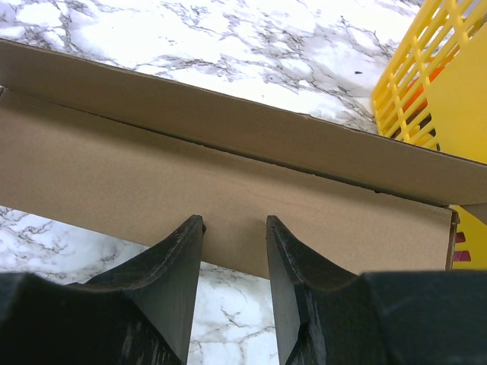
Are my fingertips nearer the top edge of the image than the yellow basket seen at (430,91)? no
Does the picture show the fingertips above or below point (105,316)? above
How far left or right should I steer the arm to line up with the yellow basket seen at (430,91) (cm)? right 17.1
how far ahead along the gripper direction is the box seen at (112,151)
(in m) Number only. 0.035
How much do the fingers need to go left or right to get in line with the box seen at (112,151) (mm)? left 65
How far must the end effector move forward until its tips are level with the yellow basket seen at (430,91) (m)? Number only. 0.149
